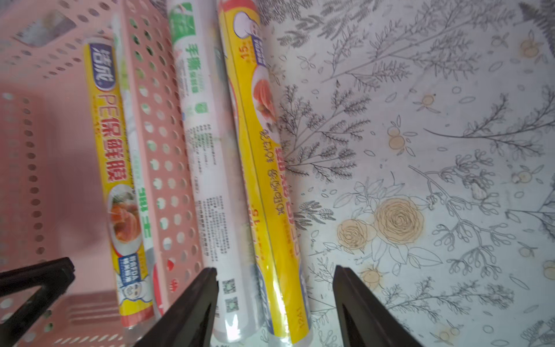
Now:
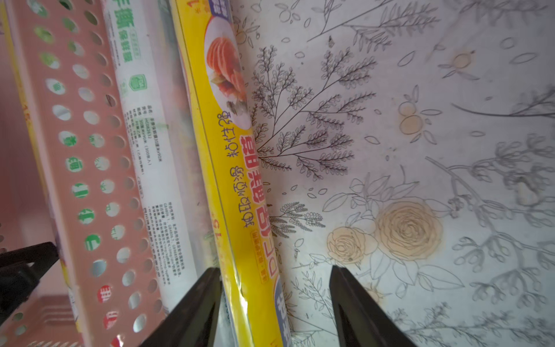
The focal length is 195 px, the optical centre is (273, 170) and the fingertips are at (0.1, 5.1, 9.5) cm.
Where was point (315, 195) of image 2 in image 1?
[327, 194]
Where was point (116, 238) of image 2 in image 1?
[176, 224]
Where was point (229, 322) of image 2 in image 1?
[260, 298]
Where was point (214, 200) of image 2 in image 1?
[254, 195]
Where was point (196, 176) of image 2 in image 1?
[238, 178]
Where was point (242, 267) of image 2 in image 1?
[275, 246]
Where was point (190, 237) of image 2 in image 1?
[233, 224]
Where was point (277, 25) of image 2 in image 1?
[298, 70]
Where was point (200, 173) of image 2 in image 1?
[241, 175]
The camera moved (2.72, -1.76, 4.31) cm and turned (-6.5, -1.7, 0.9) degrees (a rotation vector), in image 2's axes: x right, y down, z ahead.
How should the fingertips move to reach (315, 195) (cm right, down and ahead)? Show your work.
Same point in image 1: (327, 194)
Lens distortion: small
With the camera's turn undone = (327, 194) rotated by (6.5, 1.7, -0.9) degrees = (333, 171)
Parallax in y = 171 - 195 = -24 px
Pixels from centre = 171 - 170 = 1 px
Depth = (focal length × move down - pixels from centre × move ahead) / parallax = (195 × (-1.76) - 1 × 4.31) / (-24) = (-343.2 - 4.31) / (-24) = -347.51 / (-24) = 14.5 cm
Right of the camera ≈ 3.1 cm
Down from the camera ≈ 1.7 cm
From the fingertips = (right, down, depth) - fingertips = (3.1, 1.7, 14.5) - (0.1, 5.1, 9.5) = (3.0, -3.4, 5.0) cm
Would closing now pinch that exact spot? no
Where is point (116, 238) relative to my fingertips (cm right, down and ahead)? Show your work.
Same point in image 1: (176, 224)
Lens distortion: small
With the camera's turn undone = (176, 224) rotated by (6.5, 1.7, -0.9) degrees = (186, 202)
Parallax in x = 186 - 116 = 70 px
Pixels from centre = 186 - 273 = -87 px
Depth = (focal length × move right - pixels from centre × move ahead) / parallax = (195 × 2.72 - (-87) × 4.31) / 70 = (530.4 - (-374.97)) / 70 = 905.37 / 70 = 12.9 cm
Right of the camera ≈ -10.4 cm
Down from the camera ≈ 4.2 cm
From the fingertips = (right, down, depth) - fingertips = (-10.4, 4.2, 12.9) - (0.1, 5.1, 9.5) = (-10.5, -0.9, 3.4) cm
Would closing now pinch that exact spot? no
